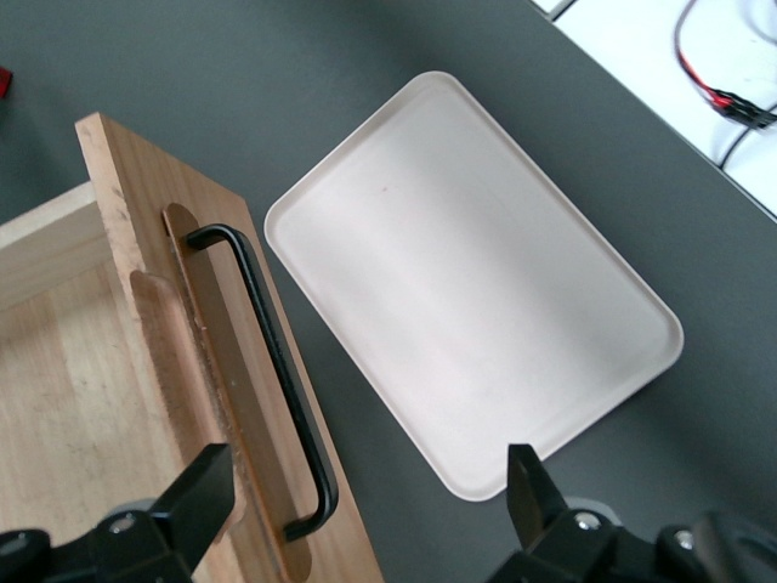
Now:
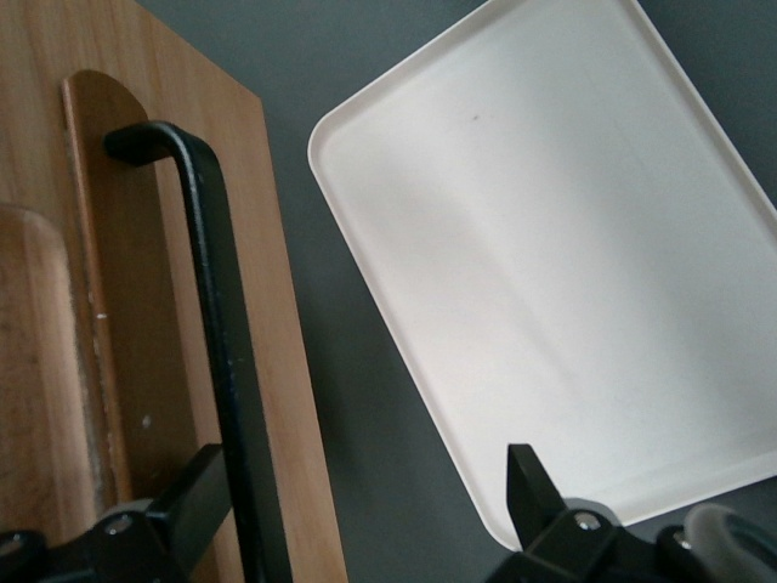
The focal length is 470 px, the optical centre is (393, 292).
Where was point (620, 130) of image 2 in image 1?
[484, 183]
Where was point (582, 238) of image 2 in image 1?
[473, 261]
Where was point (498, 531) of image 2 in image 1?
[458, 489]
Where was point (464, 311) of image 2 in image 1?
[401, 329]
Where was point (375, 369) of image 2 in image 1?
[344, 386]
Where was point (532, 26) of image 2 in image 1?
[411, 122]
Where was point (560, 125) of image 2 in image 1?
[443, 186]
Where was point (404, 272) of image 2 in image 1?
[353, 308]
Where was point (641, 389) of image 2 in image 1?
[534, 358]
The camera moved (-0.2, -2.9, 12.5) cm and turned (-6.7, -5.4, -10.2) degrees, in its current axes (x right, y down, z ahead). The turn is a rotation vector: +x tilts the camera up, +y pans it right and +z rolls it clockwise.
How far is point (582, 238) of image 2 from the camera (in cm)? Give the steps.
Match in image 1: (473, 261)
Lens distortion: small
Corrected for the turn = (473, 261) rotated by (6.7, 5.4, 10.2) degrees = (530, 223)
Disparity in x = 530 - 582 = -52 px
Pixels from centre = 530 - 393 = 137 px
Depth = (focal length * move right - pixels from centre * move ahead) / disparity = (470 * (-0.2) - 137 * 12.5) / (-52) = (-94 - 1712.5) / (-52) = -1806.5 / (-52) = 34.7 cm
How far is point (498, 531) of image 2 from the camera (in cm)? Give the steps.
Match in image 1: (458, 489)
Lens distortion: small
Corrected for the turn = (458, 489) rotated by (6.7, 5.4, 10.2) degrees = (470, 441)
Disparity in y = 441 - 531 = -90 px
Pixels from centre = 441 - 292 = 149 px
Depth = (focal length * move down - pixels from centre * move ahead) / disparity = (470 * (-2.9) - 149 * 12.5) / (-90) = (-1363 - 1862.5) / (-90) = -3225.5 / (-90) = 35.8 cm
